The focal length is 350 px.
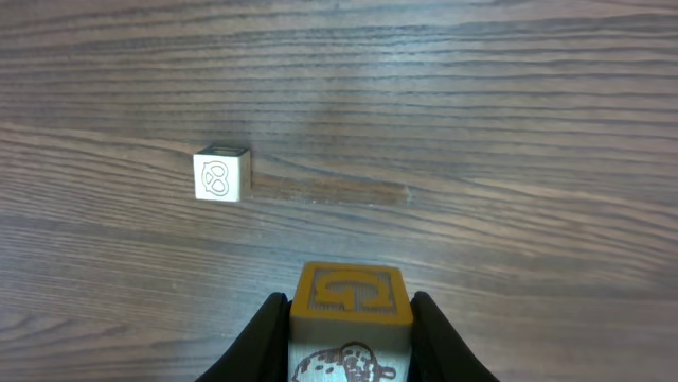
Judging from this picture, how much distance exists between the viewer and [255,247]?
0.887ft

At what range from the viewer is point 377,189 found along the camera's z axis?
0.25 metres

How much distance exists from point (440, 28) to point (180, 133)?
0.19 metres

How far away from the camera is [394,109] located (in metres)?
0.24

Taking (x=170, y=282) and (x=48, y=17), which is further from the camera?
(x=170, y=282)

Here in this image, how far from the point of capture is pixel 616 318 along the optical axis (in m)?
0.28

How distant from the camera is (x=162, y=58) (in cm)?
23.2

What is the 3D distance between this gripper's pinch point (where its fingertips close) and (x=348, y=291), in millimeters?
11

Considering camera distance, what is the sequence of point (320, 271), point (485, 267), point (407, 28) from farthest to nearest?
point (485, 267)
point (407, 28)
point (320, 271)

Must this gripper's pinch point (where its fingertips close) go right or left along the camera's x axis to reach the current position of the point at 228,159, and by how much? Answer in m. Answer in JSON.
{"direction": "left", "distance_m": 0.070}

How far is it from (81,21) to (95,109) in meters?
0.06

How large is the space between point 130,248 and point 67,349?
125mm

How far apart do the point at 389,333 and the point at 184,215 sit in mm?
228

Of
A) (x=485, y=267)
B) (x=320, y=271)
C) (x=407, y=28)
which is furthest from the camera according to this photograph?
(x=485, y=267)

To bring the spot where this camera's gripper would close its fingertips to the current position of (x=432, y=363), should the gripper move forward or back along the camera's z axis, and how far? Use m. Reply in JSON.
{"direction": "back", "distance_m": 0.033}

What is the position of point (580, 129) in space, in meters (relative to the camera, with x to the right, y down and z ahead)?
(0.168, -0.043, 0.239)

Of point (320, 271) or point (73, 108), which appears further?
point (73, 108)

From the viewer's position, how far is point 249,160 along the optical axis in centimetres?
24.7

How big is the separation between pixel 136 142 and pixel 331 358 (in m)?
0.24

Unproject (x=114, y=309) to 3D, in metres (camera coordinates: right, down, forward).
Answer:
(-0.191, 0.100, 0.290)

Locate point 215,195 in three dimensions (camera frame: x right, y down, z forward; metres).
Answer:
(-0.082, 0.003, 0.227)

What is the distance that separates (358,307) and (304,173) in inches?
6.98

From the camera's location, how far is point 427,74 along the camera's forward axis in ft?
0.76

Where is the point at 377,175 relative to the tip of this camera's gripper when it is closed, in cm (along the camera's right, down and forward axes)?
(2.8, -4.6, 15.6)

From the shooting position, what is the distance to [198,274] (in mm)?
278

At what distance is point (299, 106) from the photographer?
239 millimetres

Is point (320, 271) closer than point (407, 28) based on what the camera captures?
Yes
